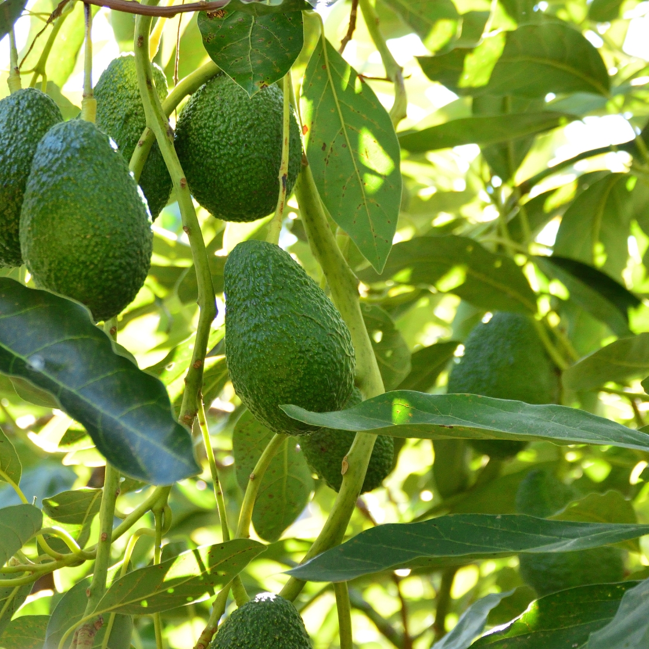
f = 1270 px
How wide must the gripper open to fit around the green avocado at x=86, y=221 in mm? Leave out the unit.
62
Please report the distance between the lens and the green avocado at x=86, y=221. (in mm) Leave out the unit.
595
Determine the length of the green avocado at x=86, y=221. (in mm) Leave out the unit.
95
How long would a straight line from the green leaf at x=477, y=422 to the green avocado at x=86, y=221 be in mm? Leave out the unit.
208
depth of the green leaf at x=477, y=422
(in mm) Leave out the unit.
605
